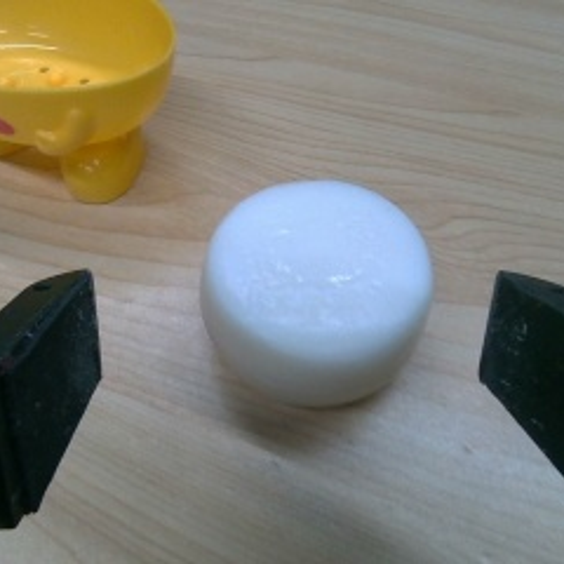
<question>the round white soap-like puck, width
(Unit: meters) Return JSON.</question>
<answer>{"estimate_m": 0.062}</answer>
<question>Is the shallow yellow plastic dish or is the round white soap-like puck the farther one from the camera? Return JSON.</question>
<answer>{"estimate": "shallow yellow plastic dish"}</answer>
